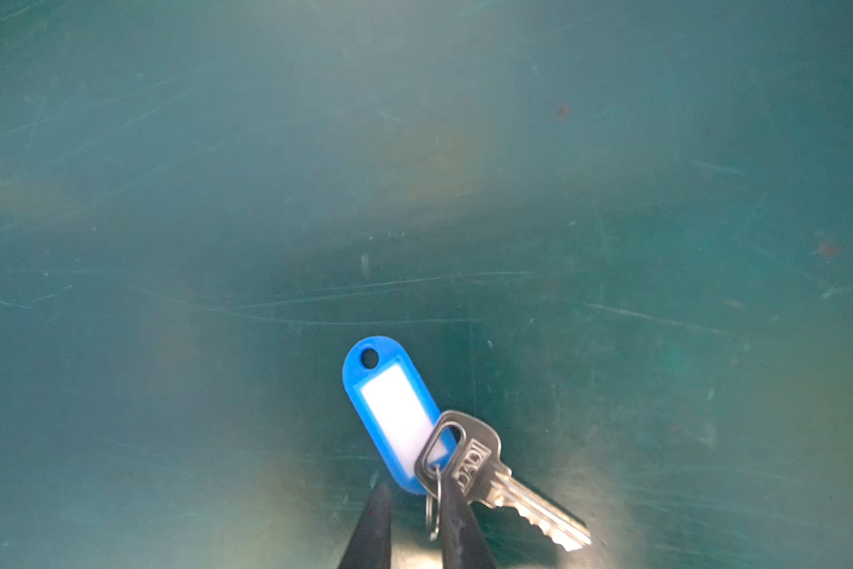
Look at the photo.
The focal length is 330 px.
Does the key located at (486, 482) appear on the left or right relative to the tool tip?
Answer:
right
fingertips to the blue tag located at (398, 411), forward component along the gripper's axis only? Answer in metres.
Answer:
0.015
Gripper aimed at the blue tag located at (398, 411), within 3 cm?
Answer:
yes
